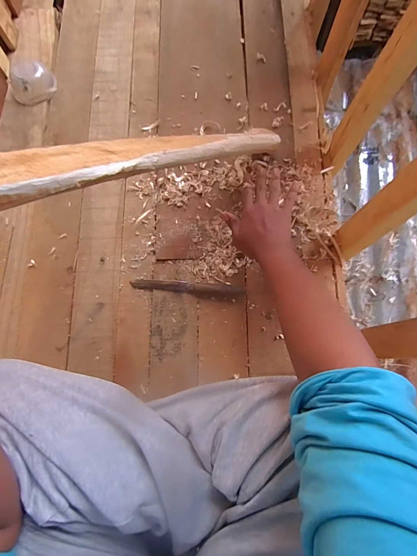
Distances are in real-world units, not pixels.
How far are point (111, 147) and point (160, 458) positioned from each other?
1.155 ft

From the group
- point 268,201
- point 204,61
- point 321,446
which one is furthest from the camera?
point 204,61

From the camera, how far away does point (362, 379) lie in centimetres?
24.3

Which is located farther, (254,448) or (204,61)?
(204,61)

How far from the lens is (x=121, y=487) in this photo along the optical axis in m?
0.31

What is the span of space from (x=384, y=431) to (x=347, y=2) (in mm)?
719

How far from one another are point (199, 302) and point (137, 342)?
135mm

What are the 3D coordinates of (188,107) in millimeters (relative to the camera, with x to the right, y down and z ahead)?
(-46, -364, 656)

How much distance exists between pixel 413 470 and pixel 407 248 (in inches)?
42.35

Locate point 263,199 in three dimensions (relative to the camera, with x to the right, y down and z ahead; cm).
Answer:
(9.3, -13.2, 52.5)

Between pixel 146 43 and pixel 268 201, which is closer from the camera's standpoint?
pixel 268 201

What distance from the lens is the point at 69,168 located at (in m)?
0.25

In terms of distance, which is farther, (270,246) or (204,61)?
(204,61)

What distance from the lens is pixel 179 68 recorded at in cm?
68.7

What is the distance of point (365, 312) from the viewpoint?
106.9 cm

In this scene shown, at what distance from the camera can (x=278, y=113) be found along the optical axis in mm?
651

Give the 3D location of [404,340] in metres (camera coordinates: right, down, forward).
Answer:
(0.260, 0.085, 0.403)

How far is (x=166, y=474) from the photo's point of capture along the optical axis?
0.33m

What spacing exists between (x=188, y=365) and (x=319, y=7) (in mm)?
861

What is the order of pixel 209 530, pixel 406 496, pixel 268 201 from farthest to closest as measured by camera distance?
pixel 268 201, pixel 209 530, pixel 406 496

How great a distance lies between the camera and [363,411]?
22.8 cm

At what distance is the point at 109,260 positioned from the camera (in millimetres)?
562

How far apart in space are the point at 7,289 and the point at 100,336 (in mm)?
200
